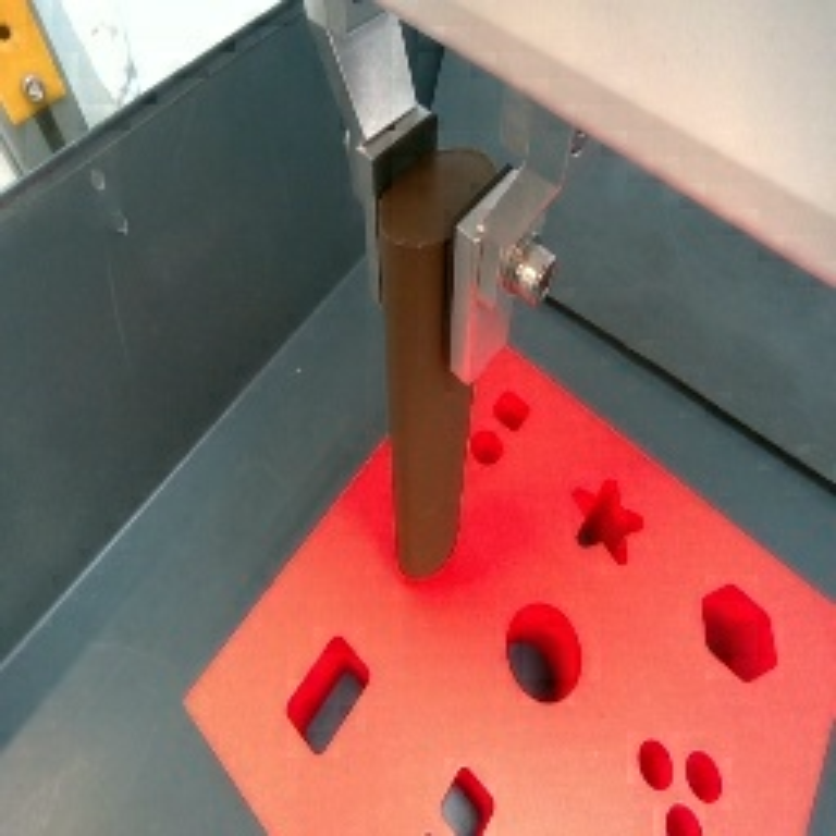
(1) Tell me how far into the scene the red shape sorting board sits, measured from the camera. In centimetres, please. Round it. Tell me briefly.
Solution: 24 cm, roughly.
